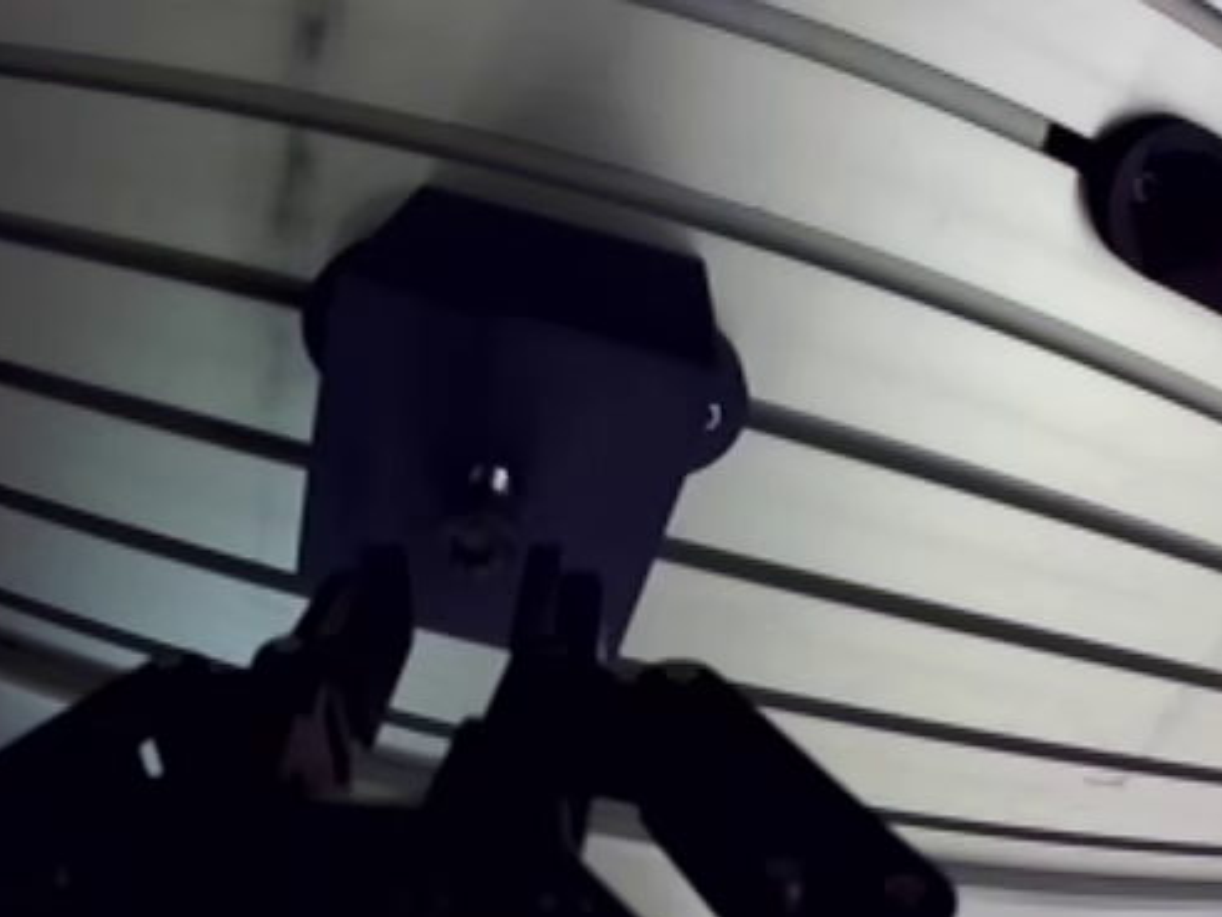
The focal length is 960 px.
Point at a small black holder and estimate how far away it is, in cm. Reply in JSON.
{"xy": [529, 363], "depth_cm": 17.5}
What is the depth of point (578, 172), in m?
0.23
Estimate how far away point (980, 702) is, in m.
0.32
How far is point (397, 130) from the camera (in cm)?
22.2
